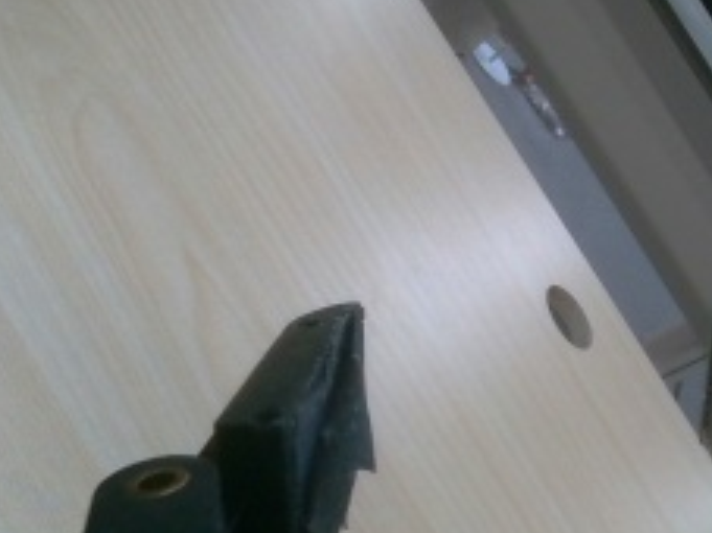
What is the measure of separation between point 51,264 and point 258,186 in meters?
0.105

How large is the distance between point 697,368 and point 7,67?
1.884m

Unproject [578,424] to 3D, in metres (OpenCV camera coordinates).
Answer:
(0.135, 0.097, 0.395)

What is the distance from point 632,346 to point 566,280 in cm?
8.5

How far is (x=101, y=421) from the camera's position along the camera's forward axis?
0.217 m

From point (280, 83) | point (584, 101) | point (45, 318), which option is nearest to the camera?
point (45, 318)

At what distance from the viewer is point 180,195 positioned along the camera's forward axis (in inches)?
11.19

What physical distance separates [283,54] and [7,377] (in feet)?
0.773

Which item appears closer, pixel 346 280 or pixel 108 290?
pixel 108 290

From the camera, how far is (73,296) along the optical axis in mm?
233

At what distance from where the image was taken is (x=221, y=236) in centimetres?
28.7

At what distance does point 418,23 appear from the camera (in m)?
0.532

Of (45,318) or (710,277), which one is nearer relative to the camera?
(45,318)

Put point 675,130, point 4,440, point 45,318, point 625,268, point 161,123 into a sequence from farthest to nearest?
point 625,268
point 675,130
point 161,123
point 45,318
point 4,440

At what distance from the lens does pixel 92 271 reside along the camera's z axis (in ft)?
0.796

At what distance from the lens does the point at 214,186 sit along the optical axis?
0.980ft

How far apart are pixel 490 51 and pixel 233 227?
1.864 meters

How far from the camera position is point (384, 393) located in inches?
11.77

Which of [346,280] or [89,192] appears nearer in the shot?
[89,192]

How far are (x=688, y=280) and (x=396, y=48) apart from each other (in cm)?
148.8

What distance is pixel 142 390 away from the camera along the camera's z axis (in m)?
0.230

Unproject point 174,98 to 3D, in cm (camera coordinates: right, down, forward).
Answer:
(-7.5, -7.1, 31.1)

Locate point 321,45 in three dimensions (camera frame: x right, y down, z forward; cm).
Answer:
(-1.8, -12.9, 41.6)
